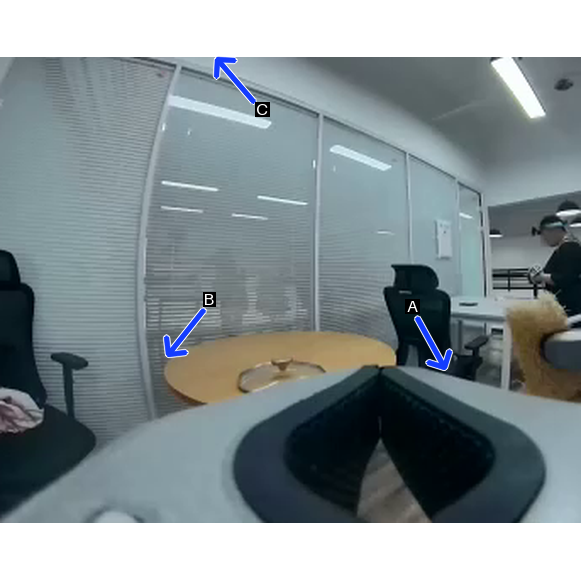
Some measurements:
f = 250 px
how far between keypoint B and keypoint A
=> ~1.65 m.
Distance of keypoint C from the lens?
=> ~1.47 m.
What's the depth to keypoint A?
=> ~1.37 m.
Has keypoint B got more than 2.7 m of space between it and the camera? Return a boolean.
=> False
